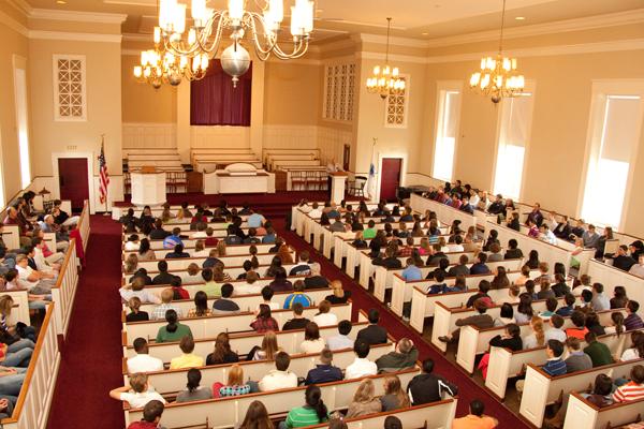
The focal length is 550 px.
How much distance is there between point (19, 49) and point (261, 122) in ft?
34.2

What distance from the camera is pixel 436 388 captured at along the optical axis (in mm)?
5996

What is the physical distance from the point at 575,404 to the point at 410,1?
9962 mm

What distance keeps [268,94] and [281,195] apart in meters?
6.03

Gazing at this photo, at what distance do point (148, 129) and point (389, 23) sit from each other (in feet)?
37.0

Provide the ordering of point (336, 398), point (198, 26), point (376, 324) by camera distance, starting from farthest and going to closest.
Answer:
point (376, 324), point (336, 398), point (198, 26)

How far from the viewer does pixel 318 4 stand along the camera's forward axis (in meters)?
13.9

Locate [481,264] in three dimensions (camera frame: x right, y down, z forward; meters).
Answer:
(3.04, 0.95, 10.43)

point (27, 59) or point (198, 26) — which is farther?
point (27, 59)

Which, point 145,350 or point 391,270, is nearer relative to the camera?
point 145,350

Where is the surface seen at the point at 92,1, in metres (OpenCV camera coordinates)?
(-6.08, -5.65, 14.51)

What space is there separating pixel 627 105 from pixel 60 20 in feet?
51.7

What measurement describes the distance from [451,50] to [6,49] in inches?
540

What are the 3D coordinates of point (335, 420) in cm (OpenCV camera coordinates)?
(12, 177, 469)

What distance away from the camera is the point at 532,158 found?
15.8 m

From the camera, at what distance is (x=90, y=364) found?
26.8 ft

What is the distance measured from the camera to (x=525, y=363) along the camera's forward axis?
7.56 m

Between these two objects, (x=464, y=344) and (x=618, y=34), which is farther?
(x=618, y=34)

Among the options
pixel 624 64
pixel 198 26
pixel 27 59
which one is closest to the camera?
pixel 198 26

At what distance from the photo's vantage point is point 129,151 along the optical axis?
70.8ft

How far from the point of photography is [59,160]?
1700cm

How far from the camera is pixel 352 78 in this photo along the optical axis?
2119cm

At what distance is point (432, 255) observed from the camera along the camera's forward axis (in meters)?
11.1
